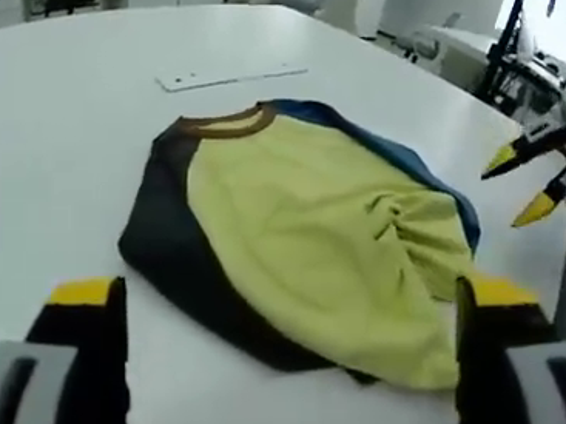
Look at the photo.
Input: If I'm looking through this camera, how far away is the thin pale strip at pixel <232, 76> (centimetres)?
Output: 51.9 centimetres
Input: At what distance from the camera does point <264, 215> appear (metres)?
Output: 0.292 metres
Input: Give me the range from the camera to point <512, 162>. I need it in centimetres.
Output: 29.0 centimetres
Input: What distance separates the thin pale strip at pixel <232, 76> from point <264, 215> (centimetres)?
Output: 33.3 centimetres
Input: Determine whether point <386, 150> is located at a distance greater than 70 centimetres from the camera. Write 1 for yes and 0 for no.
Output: 0
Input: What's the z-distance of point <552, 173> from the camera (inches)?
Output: 20.2 inches
